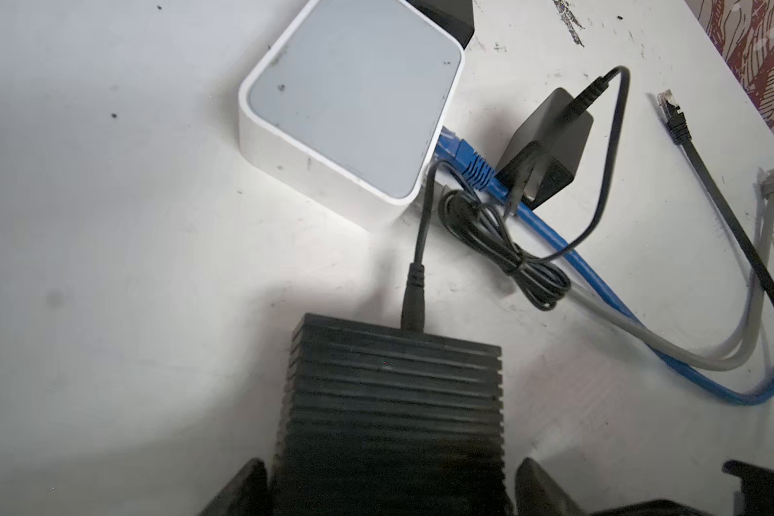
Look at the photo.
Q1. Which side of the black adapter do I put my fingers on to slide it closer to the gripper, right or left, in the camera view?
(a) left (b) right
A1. b

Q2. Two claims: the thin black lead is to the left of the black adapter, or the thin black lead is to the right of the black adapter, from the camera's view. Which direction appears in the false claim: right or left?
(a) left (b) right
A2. b

